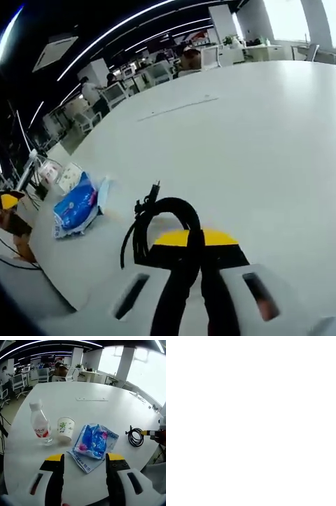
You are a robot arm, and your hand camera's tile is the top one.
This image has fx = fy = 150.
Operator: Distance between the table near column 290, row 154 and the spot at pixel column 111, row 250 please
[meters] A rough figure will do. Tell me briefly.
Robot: ~0.30 m
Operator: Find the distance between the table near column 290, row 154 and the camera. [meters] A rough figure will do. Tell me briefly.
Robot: 0.16 m or so.
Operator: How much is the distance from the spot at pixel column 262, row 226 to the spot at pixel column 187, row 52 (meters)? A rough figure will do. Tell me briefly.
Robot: About 2.60 m, straight-line.
